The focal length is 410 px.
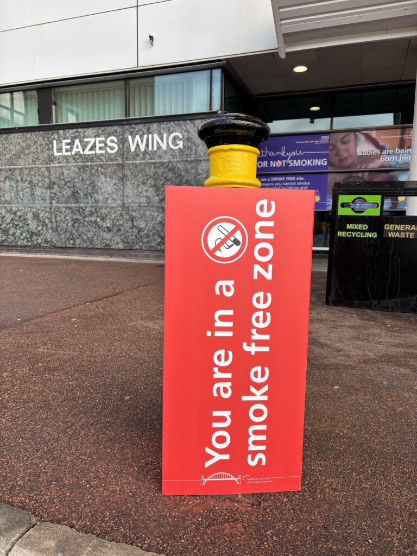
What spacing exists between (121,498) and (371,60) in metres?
10.4

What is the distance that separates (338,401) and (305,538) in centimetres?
131

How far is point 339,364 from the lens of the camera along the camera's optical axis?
3.44 metres

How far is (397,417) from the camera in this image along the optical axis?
8.21 feet

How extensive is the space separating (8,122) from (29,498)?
39.8ft

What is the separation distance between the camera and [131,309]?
5.15m

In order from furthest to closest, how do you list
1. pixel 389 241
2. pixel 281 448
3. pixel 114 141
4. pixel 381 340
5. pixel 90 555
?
pixel 114 141
pixel 389 241
pixel 381 340
pixel 281 448
pixel 90 555

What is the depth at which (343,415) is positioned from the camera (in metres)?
2.52

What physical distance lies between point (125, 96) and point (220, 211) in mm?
10202

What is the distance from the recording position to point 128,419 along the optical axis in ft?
7.89

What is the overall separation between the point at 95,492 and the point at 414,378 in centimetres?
246

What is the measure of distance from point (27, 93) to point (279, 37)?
285 inches

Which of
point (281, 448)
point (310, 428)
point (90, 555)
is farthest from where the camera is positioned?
point (310, 428)

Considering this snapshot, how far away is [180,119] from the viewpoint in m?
9.96

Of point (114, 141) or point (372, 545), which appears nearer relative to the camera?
point (372, 545)

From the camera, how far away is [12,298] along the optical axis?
5594 millimetres

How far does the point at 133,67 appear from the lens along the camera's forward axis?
992 cm

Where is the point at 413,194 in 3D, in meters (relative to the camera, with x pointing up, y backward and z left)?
(0.99, -4.87, -2.42)

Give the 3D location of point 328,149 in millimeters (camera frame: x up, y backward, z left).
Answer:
(3298, -10586, -3075)

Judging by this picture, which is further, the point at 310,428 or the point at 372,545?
the point at 310,428

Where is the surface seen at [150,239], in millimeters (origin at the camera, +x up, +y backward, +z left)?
(983, -10438, 1464)

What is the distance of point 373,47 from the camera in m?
8.73

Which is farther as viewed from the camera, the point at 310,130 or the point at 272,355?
the point at 310,130
